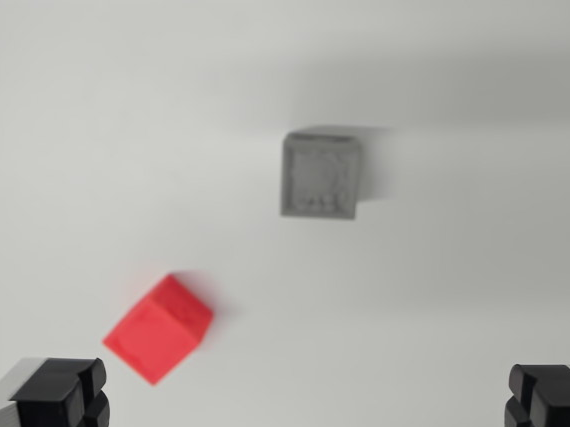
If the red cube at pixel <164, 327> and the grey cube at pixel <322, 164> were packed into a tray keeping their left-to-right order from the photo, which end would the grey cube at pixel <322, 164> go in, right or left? right
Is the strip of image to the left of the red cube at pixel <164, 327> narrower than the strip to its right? yes
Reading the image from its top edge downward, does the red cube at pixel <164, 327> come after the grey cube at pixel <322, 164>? yes
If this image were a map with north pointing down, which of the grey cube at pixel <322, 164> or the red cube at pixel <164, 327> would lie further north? the red cube
